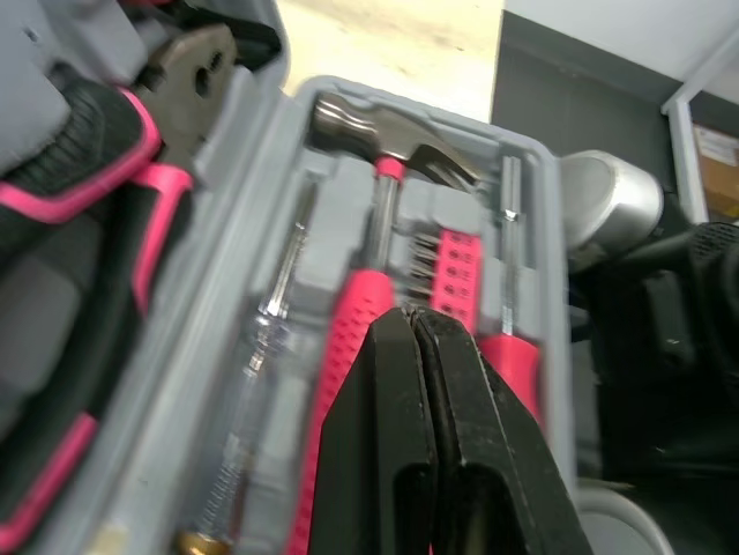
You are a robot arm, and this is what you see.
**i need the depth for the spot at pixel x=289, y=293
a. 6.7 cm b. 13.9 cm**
b

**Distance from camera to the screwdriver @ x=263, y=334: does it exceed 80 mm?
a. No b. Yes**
b

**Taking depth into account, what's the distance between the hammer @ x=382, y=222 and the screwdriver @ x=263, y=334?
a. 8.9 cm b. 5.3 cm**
b

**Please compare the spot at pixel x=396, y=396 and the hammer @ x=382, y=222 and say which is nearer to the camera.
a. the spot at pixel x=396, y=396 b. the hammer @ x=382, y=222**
a

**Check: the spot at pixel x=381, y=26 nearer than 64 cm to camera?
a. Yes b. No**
a

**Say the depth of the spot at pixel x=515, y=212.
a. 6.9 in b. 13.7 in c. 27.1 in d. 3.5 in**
a

